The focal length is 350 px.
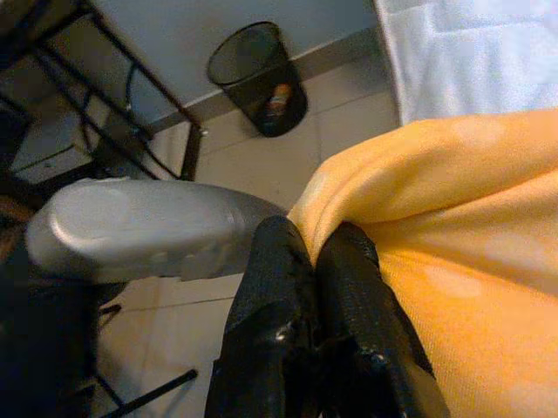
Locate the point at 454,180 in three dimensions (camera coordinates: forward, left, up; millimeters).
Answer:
(86, -43, 6)

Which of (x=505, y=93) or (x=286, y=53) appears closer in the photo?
(x=505, y=93)

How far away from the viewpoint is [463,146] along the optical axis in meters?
0.09

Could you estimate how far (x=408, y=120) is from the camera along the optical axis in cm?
29.8

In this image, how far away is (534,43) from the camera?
0.20 metres

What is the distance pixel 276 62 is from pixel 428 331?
1.05 meters

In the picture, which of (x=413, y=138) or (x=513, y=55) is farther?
(x=513, y=55)

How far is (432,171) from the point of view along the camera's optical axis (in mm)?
86

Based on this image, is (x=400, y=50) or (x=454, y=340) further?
(x=400, y=50)

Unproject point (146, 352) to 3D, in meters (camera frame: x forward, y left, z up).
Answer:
(1.031, 0.388, -0.425)

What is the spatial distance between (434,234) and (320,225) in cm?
3.6

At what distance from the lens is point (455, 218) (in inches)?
3.59

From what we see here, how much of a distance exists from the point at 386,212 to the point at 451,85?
0.20 m

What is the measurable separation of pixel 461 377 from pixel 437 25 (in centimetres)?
27.0

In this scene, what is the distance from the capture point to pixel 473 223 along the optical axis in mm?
90

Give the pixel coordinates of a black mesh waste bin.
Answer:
[257,78]

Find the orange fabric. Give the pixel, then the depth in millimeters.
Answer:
[453, 227], 92 millimeters

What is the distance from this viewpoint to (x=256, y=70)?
3.457 ft

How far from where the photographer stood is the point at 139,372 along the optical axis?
3.305ft
